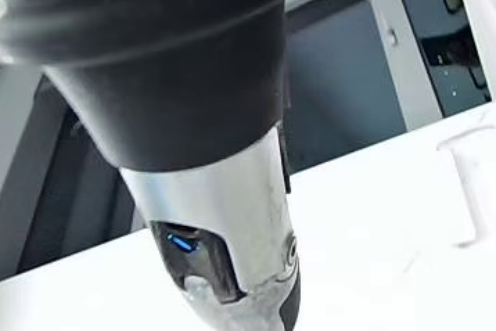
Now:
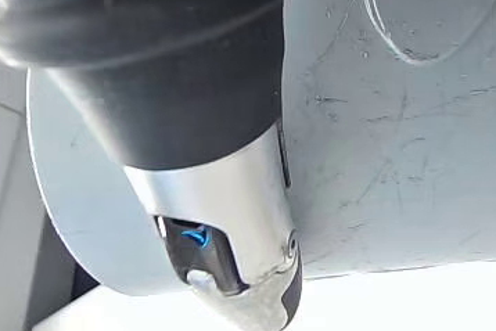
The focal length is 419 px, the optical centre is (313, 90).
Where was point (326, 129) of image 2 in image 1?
out of view
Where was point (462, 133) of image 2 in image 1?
out of view
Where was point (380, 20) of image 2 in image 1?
out of view
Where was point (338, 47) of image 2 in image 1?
out of view
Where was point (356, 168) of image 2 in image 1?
out of view
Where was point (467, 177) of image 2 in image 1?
out of view
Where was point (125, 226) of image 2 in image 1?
out of view
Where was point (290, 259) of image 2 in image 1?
on the gripper
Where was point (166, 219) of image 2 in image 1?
on the gripper
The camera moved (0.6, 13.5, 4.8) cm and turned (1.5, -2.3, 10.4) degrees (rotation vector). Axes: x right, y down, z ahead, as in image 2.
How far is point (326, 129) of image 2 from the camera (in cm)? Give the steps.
Match in image 1: out of view, so can't triangulate
Depth ≈ 8.2 cm
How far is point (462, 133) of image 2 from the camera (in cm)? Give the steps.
Match in image 1: out of view, so can't triangulate
Depth ≈ 8.1 cm
